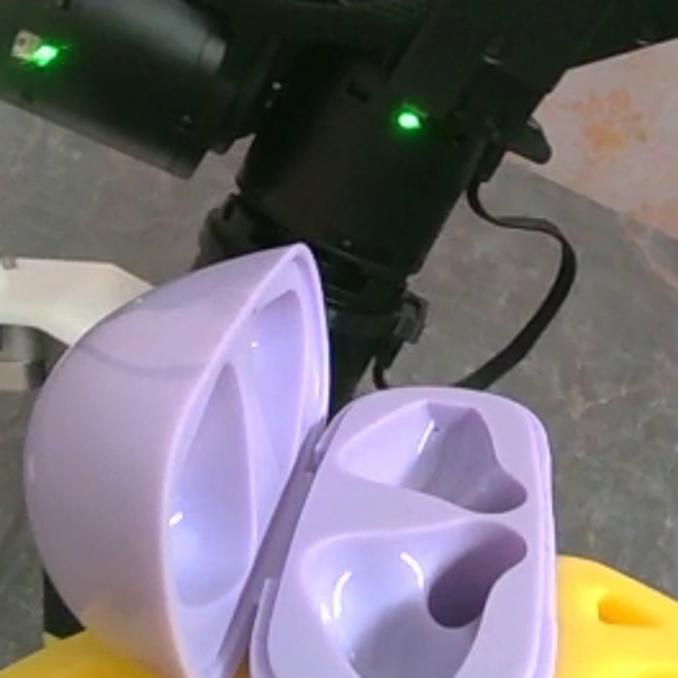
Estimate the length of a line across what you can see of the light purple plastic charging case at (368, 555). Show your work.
True size ≈ 3.6 cm
Edge pixels: (43, 563), (552, 551)
Size in pixels = √((552 - 43)² + (563 - 551)²) = 509 px
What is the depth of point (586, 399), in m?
0.542
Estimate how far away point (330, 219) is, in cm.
24.7
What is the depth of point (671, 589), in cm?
45.5
